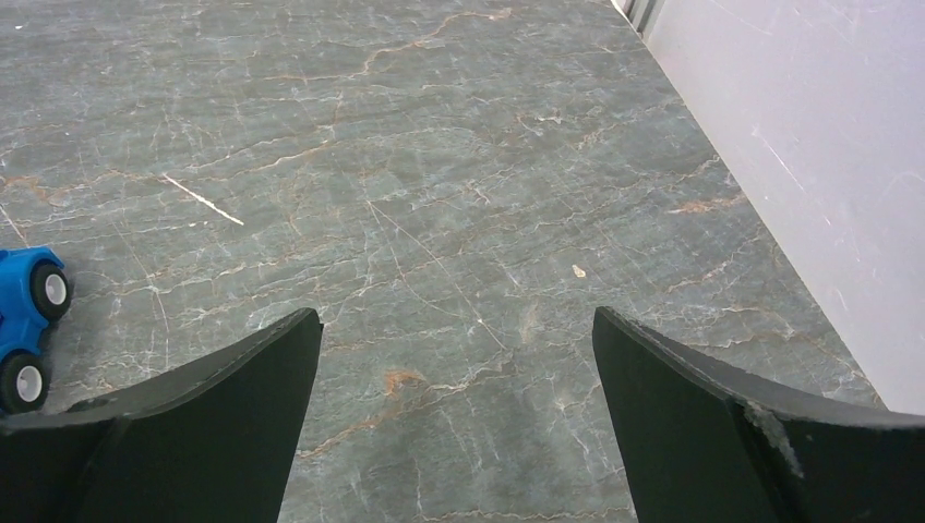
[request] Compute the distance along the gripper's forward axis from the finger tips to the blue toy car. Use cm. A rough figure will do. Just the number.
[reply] 4
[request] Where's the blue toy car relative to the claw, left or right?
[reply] left
